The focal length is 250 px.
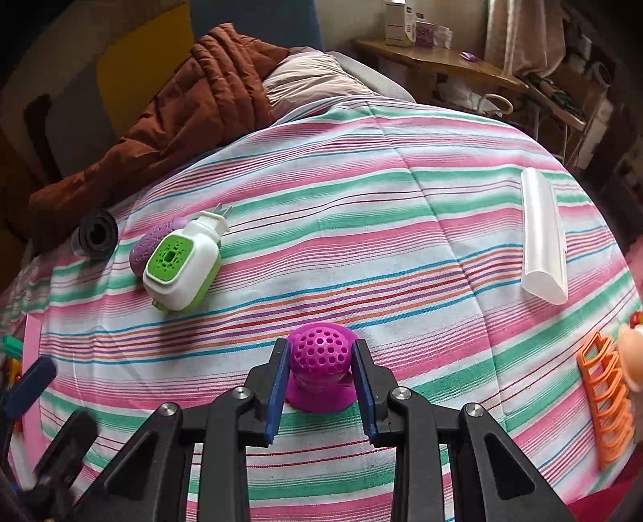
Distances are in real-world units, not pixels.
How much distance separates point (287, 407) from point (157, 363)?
108 mm

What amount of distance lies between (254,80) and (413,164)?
0.277 meters

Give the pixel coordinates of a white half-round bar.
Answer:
(543, 237)

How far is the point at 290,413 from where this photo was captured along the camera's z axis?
130 millimetres

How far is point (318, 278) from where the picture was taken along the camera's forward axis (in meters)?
0.171

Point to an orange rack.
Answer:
(607, 402)

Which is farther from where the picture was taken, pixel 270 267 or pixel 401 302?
pixel 270 267

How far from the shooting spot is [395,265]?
0.558 feet

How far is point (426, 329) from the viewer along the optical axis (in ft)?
0.480

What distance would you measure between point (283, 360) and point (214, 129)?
0.994 ft

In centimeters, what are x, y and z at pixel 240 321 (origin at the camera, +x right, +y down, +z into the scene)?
(-5.5, 2.8, 16.2)

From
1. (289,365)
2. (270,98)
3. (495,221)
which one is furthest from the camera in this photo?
(270,98)

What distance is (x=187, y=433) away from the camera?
0.061 metres

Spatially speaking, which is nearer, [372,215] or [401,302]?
[401,302]

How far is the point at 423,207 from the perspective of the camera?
0.192m

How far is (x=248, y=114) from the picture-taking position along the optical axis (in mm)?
274

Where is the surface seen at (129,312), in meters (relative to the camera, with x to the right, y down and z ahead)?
(-0.174, 0.029, 0.175)

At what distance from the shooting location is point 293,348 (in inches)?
4.51

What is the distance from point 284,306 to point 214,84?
1.085 feet
